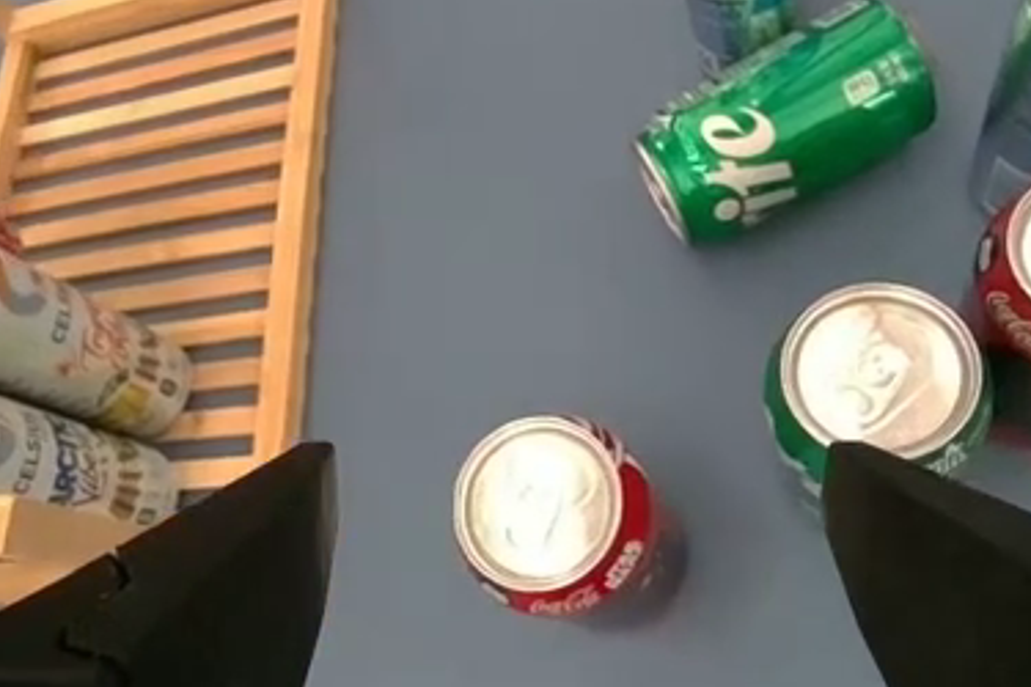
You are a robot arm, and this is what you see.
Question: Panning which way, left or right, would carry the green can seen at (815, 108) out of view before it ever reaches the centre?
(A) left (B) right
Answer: A

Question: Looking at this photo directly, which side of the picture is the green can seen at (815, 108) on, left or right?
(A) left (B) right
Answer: B

